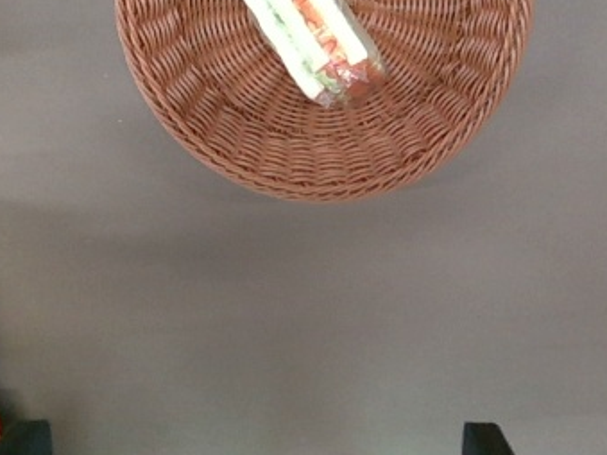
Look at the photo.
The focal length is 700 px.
Vertical direction from the tool axis to the sandwich near (301, 8) in wrist view = up
Vertical direction from the tool axis to the round reddish-brown wicker basket near (187, 40) in wrist view = up
the sandwich near (301, 8) L-R distance from jaws (centimeters; positive means right) = 0.6
